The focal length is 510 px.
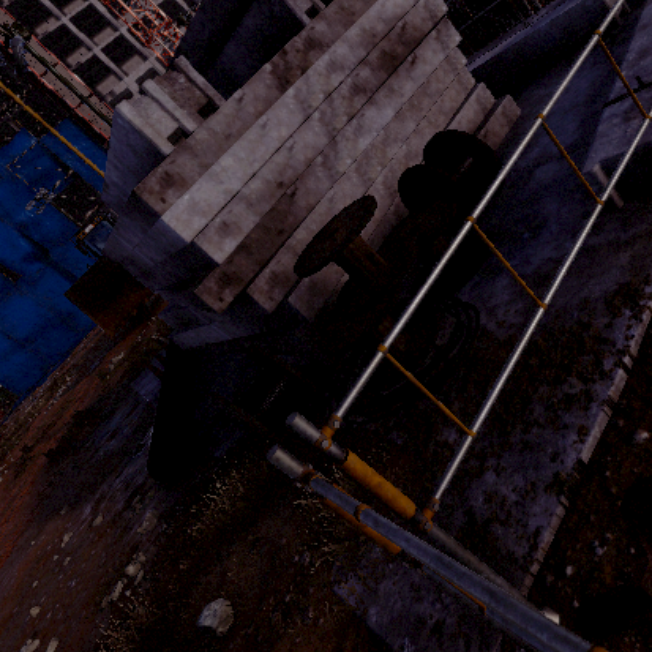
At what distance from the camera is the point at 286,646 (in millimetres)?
2986

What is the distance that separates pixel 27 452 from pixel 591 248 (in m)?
18.6

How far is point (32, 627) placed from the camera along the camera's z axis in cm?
620

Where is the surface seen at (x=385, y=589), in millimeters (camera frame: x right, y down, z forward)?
(327, 1369, 2738)

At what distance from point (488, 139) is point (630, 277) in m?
3.45

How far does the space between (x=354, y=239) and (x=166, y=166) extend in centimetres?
175

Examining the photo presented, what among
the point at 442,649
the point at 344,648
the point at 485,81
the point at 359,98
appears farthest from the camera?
the point at 485,81

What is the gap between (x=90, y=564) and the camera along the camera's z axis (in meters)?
6.31

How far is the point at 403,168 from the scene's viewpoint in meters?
5.32

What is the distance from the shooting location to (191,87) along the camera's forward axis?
4.34 metres

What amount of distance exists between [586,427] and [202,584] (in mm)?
3069

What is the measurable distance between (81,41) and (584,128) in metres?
65.3

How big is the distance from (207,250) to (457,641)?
3.26 metres

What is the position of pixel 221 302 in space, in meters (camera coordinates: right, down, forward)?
(-0.90, -0.23, 4.52)

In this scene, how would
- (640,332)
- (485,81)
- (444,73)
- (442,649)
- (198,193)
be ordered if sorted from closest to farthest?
(442,649), (640,332), (198,193), (444,73), (485,81)

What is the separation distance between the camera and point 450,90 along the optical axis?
5837 mm

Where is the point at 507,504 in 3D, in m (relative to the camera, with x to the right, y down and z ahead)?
(0.90, 0.87, 2.50)

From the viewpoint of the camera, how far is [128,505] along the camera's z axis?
21.5 ft

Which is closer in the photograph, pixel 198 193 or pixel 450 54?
pixel 198 193

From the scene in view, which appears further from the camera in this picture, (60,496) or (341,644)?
(60,496)

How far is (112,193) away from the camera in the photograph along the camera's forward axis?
668cm

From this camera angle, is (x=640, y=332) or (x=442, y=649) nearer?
(x=442, y=649)

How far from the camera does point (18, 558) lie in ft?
29.6
